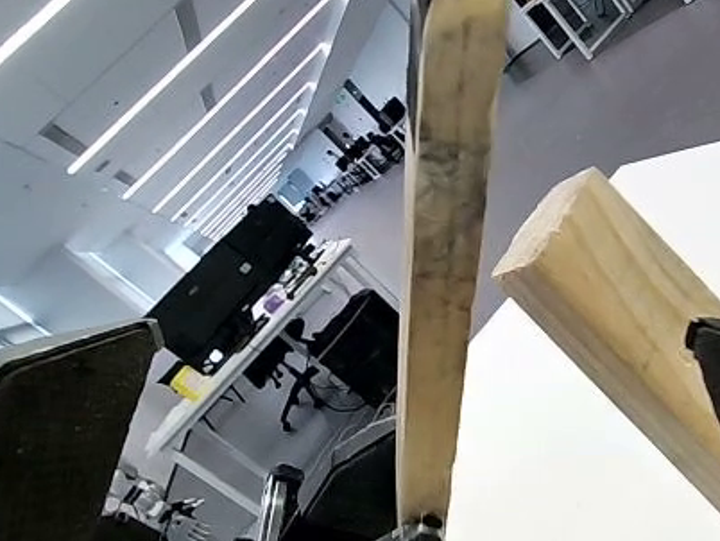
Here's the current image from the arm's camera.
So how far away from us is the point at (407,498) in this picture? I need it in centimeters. 10.9 cm.
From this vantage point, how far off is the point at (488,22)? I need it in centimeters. 7.3 cm.
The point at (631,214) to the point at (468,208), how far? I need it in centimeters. 8.0 cm.
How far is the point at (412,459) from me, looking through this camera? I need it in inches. 4.2 in.
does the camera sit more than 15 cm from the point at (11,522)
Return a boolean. False
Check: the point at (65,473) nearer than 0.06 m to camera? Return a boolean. False
